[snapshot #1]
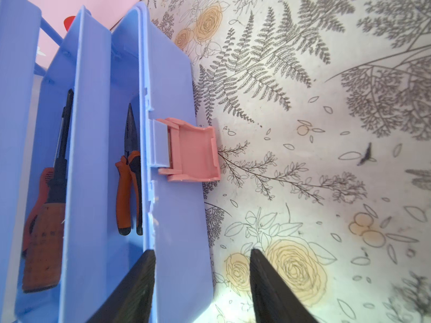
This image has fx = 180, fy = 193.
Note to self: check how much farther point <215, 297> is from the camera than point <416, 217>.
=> 58 mm
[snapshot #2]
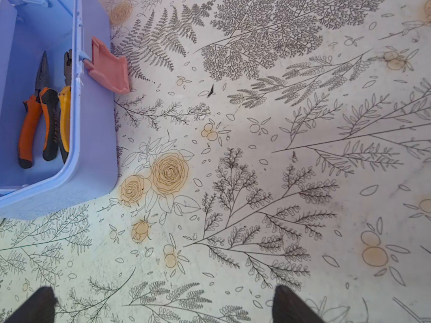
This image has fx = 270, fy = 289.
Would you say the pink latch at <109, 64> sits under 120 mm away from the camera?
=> no
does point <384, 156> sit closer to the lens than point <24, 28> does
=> yes
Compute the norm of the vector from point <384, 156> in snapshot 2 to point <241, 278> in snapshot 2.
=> 126 mm
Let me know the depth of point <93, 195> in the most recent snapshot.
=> 246 mm
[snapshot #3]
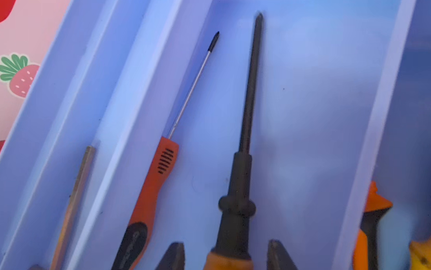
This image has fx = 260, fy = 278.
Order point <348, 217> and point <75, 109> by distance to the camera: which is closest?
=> point <348, 217>
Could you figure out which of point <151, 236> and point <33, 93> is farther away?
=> point <33, 93>
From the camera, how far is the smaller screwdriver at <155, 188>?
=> 158 mm
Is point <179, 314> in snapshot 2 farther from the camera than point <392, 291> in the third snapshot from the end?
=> yes
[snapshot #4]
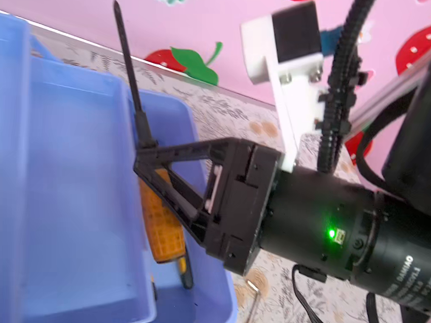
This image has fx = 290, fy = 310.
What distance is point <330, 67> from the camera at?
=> 185 mm
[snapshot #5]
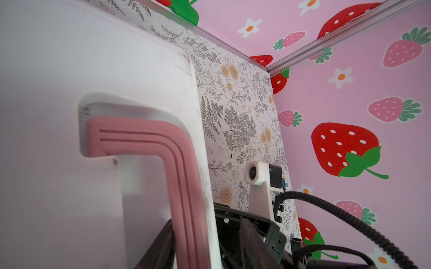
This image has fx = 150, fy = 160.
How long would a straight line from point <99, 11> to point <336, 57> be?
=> 675 mm
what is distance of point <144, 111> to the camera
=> 94 mm
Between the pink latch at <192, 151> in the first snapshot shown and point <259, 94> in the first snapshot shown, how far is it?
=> 74 mm
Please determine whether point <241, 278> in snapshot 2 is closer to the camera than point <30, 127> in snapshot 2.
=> yes
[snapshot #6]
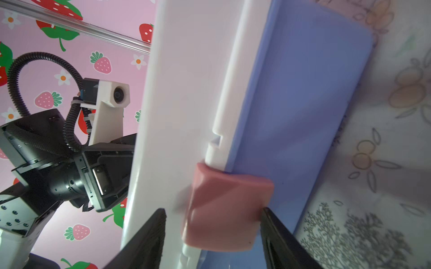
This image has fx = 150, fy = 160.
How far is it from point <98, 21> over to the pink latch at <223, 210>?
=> 779 mm
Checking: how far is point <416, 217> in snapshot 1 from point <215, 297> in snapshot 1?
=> 146 mm
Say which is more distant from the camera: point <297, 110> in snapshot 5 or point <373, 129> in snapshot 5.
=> point <297, 110> in snapshot 5
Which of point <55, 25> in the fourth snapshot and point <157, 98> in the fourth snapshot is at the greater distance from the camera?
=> point <55, 25> in the fourth snapshot
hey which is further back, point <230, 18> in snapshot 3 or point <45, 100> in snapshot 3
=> point <45, 100> in snapshot 3
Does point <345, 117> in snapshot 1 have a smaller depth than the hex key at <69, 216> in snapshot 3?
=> yes
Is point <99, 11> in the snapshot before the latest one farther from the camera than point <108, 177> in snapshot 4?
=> no
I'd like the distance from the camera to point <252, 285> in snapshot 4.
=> 375 mm
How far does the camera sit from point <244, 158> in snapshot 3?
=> 127 mm
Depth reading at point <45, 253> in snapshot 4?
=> 214 mm
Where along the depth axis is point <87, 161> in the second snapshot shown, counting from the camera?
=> 205 mm
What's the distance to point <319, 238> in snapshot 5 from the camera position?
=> 574 mm
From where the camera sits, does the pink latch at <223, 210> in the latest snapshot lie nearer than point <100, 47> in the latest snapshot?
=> yes
